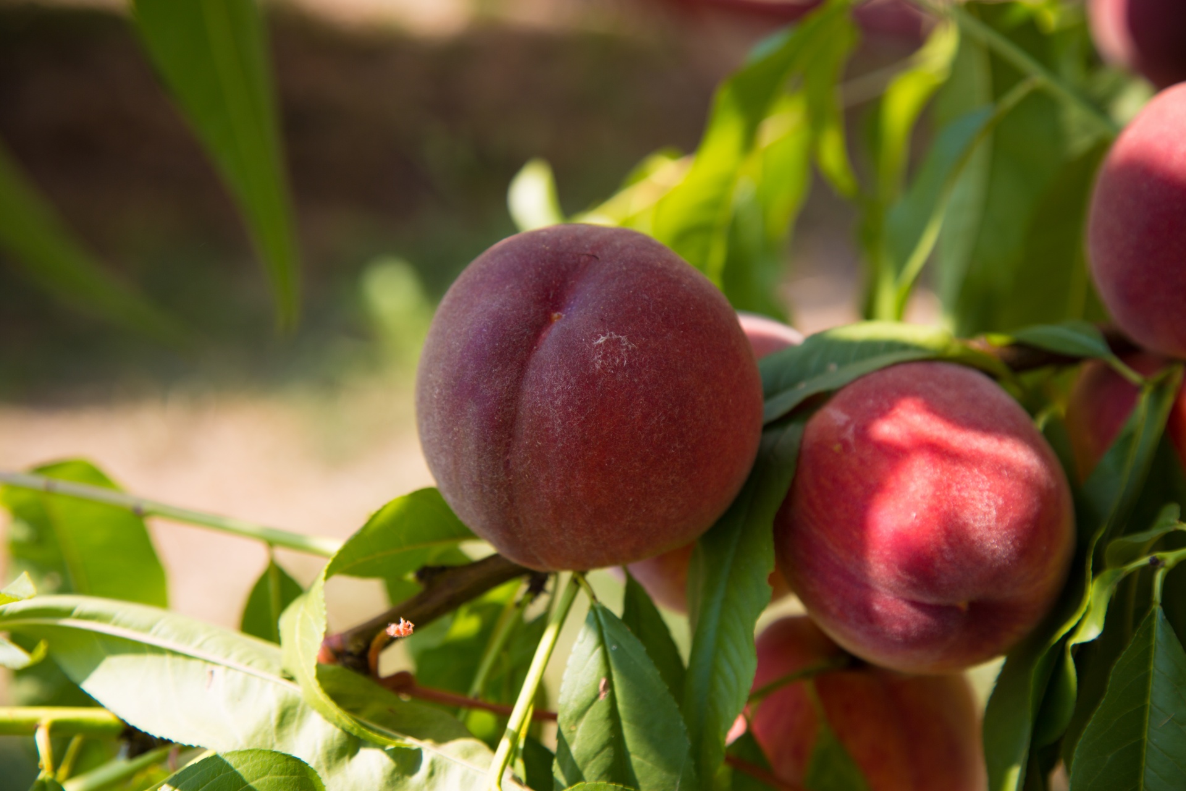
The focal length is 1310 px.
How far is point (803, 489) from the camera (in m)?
0.269
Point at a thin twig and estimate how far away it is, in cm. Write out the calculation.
Pixel: (420, 607)
Opposite edges: (318, 659), (513, 562)
Size in pixels = sqrt((513 - 318)**2 + (659 - 562)**2) = 218 px
Actual size ~ 4.6 cm
Distance = focal length * actual size / size in pixels = 1310 * 4.6 / 218 = 27.6 cm
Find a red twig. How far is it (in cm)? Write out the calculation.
Pixel: (448, 699)
Opposite edges: (377, 680), (555, 720)
Size in pixels = sqrt((555 - 377)**2 + (720 - 680)**2) = 182 px
Actual size ~ 3.8 cm
Distance = focal length * actual size / size in pixels = 1310 * 3.8 / 182 = 27.4 cm
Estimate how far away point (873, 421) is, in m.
0.265
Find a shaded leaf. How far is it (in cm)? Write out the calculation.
Pixel: (853, 359)
Opposite edges: (763, 379), (993, 359)
Size in pixels = sqrt((993 - 763)**2 + (379 - 359)**2) = 231 px
Actual size ~ 4.9 cm
Distance = focal length * actual size / size in pixels = 1310 * 4.9 / 231 = 27.8 cm
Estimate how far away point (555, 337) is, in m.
0.246
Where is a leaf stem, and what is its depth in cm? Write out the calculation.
Pixel: (498, 642)
Opposite edges: (470, 696), (521, 586)
Size in pixels = sqrt((521 - 470)**2 + (696 - 586)**2) = 121 px
Actual size ~ 2.7 cm
Distance = focal length * actual size / size in pixels = 1310 * 2.7 / 121 = 29.2 cm
